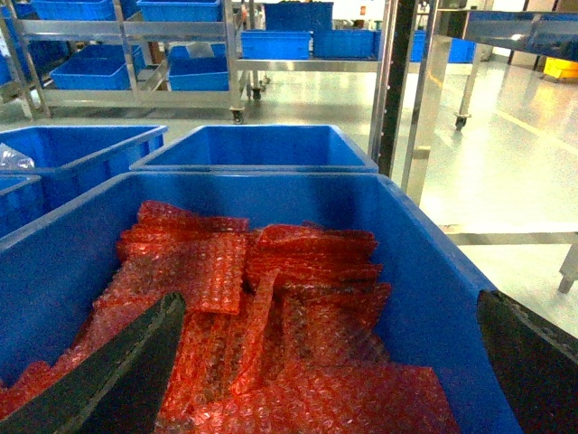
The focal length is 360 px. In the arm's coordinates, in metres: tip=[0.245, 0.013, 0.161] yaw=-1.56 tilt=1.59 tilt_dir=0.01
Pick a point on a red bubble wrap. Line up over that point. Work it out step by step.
Red bubble wrap: pixel (249, 379)
Where the gripper would land: below the picture
Offset right in the picture ≈ -0.039 m
Offset up in the picture ≈ 0.089 m
Picture right, in the arm's axes = (cos(yaw), sin(yaw)) = (cos(-1.56), sin(-1.56)) = (0.011, -1.000)
Picture up, in the arm's axes = (-sin(yaw), cos(yaw)) = (1.000, 0.011)
Move = offset right × picture right + offset up × picture up = -0.039 × (0.011, -1.000) + 0.089 × (1.000, 0.011) = (0.089, 0.040) m
Target = tip + move = (0.245, 0.013) + (0.089, 0.040) = (0.334, 0.053) m
Distance to move = √(0.089² + 0.040²) = 0.098 m
Lined up already (within 0.02 m)? 0.098 ≥ 0.02, so no
